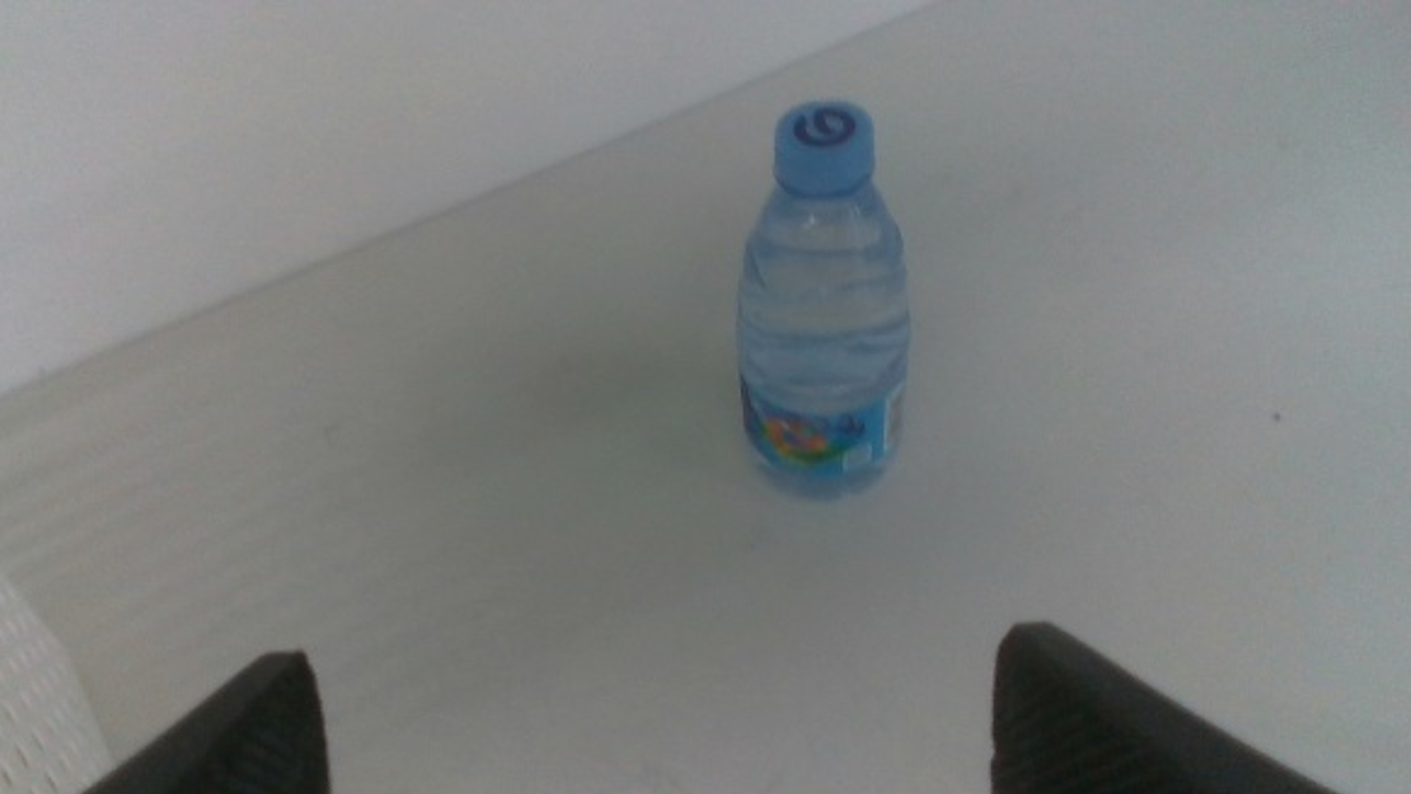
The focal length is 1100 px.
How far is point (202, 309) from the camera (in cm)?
57.8
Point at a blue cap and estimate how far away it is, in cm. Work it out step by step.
Pixel: (824, 137)
Edges: (775, 149), (873, 149)
Size in the image = 873 - 775 = 98 px
Actual size ≈ 3.1 cm
Depth = focal length × actual size / size in the image = 1100 × 3.1 / 98 = 34.8 cm
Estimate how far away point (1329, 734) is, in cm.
36.1
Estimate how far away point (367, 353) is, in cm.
55.0
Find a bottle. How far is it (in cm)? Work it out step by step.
Pixel: (819, 295)
Edges: (739, 299), (907, 299)
Size in the image = 907 - 739 = 168 px
Actual size ≈ 6.0 cm
Depth = focal length × actual size / size in the image = 1100 × 6.0 / 168 = 39.3 cm
